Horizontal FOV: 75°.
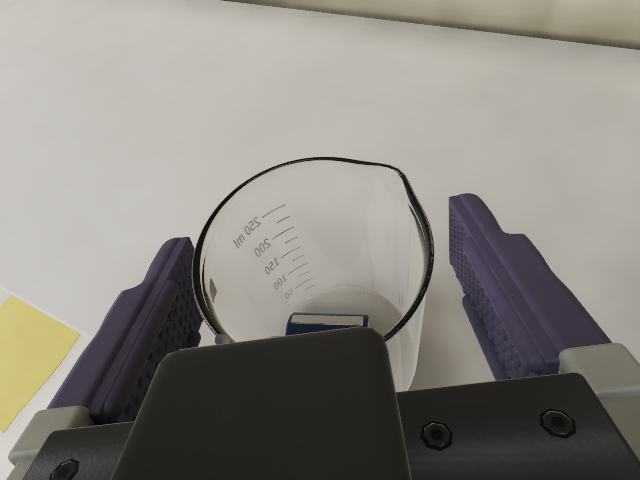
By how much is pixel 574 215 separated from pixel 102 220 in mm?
280

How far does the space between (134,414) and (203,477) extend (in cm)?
7.5

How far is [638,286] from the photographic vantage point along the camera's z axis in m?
0.195

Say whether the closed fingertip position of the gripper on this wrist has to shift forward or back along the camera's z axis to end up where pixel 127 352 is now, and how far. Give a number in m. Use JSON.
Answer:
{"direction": "back", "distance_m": 0.052}

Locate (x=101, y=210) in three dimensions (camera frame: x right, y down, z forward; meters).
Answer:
(-0.144, -0.019, 0.276)

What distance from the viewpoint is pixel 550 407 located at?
6.4cm

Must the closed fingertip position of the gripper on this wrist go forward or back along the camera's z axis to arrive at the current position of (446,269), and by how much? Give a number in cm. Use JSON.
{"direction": "forward", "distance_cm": 5.6}

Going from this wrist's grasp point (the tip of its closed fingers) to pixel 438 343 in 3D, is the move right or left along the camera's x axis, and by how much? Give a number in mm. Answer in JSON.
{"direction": "right", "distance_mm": 55}

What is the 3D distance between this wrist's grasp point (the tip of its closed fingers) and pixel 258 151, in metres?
0.146

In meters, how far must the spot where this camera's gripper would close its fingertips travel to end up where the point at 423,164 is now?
0.124

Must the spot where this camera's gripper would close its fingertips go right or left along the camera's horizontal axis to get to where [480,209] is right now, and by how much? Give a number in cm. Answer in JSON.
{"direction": "right", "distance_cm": 5.1}

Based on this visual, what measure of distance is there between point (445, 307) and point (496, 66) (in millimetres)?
188

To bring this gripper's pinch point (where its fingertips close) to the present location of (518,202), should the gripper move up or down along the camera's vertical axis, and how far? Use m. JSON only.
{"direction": "up", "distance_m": 0.024}

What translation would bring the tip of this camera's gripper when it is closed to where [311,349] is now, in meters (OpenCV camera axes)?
(-0.002, 0.011, -0.105)

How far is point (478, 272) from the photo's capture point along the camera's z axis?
0.368ft

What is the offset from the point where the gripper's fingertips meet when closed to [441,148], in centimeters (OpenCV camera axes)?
(7.5, -6.0, 10.1)

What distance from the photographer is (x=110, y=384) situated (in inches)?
3.87

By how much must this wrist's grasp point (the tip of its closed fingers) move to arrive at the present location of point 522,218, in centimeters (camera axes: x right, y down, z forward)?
(10.8, -1.4, 6.5)

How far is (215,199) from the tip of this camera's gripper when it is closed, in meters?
0.129

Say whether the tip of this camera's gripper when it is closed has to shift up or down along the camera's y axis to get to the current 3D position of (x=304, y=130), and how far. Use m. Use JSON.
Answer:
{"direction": "up", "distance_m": 0.078}
